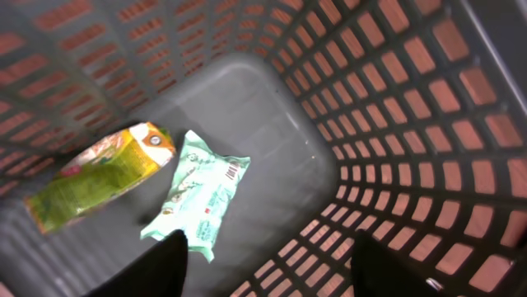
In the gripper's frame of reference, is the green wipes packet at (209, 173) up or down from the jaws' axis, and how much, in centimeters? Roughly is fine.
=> 8 cm down
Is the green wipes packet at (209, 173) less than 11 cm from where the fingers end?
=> no
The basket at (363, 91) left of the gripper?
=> no
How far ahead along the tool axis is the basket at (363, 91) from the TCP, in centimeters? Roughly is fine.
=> 18 cm
